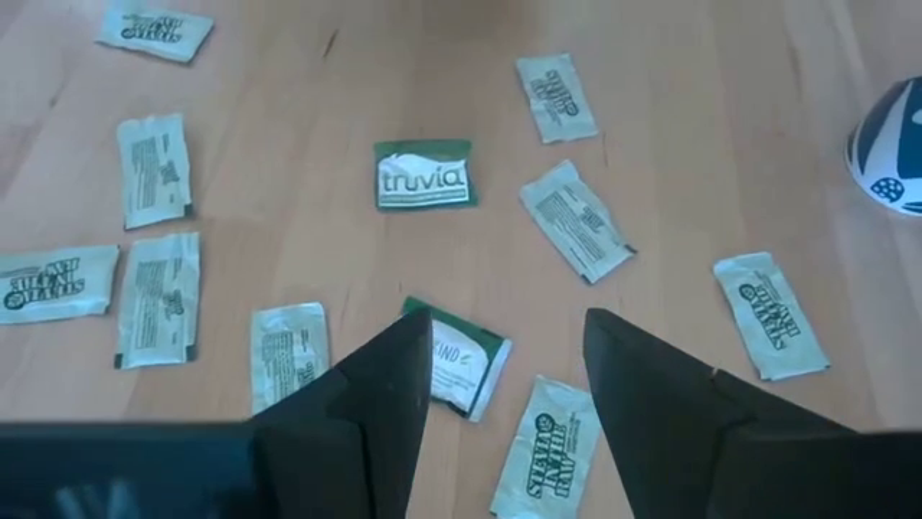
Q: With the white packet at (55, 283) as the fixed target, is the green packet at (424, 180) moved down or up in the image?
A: down
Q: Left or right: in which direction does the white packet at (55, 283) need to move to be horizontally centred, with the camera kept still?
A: right
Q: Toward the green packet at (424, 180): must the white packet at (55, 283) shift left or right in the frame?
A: right
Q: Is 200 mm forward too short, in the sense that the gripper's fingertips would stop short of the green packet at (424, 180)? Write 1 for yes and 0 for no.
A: 0
